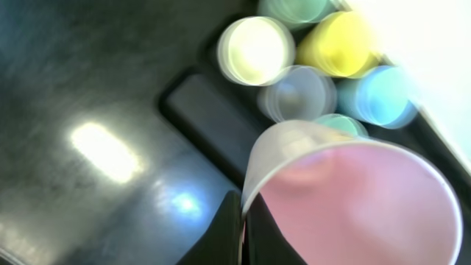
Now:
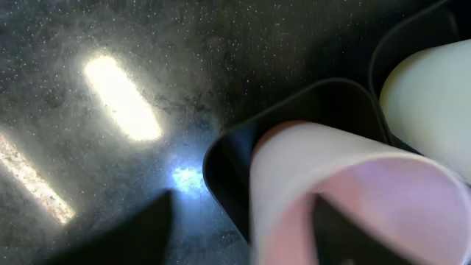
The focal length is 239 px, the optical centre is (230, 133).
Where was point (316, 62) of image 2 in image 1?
[198, 60]
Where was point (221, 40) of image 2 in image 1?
[153, 62]
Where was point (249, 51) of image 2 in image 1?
[166, 63]
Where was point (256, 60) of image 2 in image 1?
[171, 66]
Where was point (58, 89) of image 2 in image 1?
[85, 100]
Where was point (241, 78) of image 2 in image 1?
[166, 76]
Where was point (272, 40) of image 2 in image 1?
[175, 56]
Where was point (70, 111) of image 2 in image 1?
[92, 109]
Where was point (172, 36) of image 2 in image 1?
[131, 65]
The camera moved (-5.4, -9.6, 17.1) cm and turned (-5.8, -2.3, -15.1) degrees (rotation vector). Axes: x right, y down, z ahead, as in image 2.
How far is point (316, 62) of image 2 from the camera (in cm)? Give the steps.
Match in image 1: (198, 60)
Lens distortion: small
Without the rotation = (198, 60) rotated by (5.8, 2.3, 15.1) degrees = (231, 28)
Shift in x = 231 - 316 = -85 px
Pixels from centre = 231 - 230 = 1 px
Depth = (focal length · move right - pixels from centre · move ahead) / shift = (239 · (-5.4) - 1 · 17.1) / (-85) = (-1290.6 - 17.1) / (-85) = -1307.7 / (-85) = 15.4 cm
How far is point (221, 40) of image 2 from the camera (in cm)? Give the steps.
Match in image 1: (153, 62)
Lens distortion: small
Without the rotation = (153, 62) rotated by (5.8, 2.3, 15.1) degrees = (185, 19)
Shift in x = 185 - 221 = -36 px
Pixels from centre = 185 - 230 = -45 px
Depth = (focal length · move right - pixels from centre · move ahead) / shift = (239 · (-5.4) - (-45) · 17.1) / (-36) = (-1290.6 - (-769.5)) / (-36) = -521.1 / (-36) = 14.5 cm
